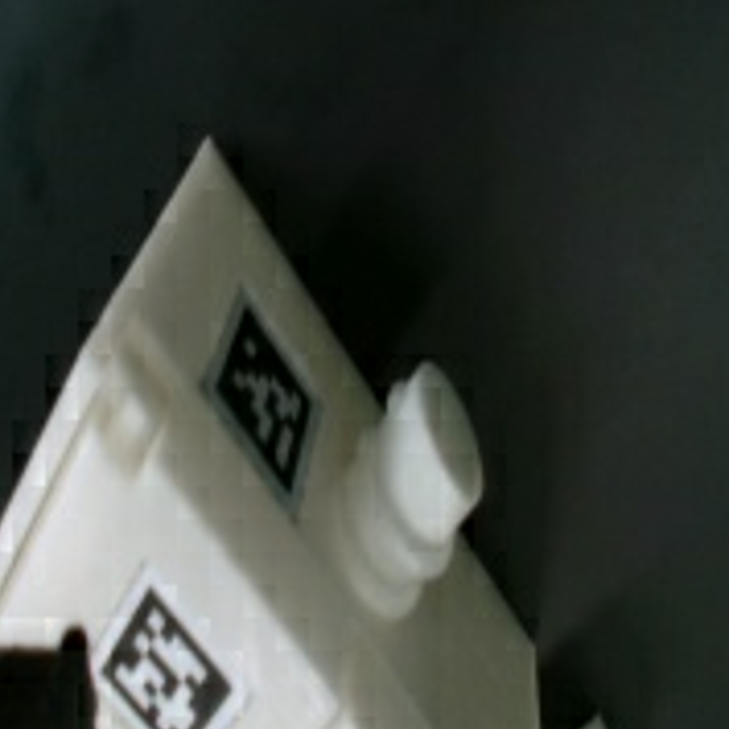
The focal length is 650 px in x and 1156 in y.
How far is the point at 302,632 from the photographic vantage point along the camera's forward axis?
4.82 inches

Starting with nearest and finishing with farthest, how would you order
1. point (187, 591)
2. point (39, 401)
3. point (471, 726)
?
point (187, 591), point (471, 726), point (39, 401)

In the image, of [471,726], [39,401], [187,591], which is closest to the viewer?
[187,591]

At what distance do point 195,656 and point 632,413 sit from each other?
0.353 feet

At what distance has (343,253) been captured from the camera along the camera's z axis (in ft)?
0.524

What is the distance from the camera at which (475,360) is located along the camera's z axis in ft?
0.534

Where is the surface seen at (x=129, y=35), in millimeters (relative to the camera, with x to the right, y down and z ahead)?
(-54, -43, 152)

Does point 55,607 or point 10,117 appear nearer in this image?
point 55,607

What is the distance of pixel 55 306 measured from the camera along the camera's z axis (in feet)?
0.582

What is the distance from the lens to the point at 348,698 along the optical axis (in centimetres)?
12.5

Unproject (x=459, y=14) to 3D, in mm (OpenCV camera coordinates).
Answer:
(20, -42, 139)

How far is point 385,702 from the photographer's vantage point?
13.1 centimetres

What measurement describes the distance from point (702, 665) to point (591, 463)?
0.165 ft

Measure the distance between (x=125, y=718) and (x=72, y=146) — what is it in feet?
0.262

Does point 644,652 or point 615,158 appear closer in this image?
point 615,158

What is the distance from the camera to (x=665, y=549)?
171mm

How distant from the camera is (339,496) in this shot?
142mm

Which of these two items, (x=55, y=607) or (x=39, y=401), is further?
(x=39, y=401)

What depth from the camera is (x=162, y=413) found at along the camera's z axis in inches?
4.56

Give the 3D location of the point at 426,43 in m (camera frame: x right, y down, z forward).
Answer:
(0.014, -0.040, 0.142)

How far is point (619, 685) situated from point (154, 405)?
14.0 centimetres

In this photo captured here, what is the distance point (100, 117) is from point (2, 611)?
6.8 cm

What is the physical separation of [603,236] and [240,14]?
87 mm
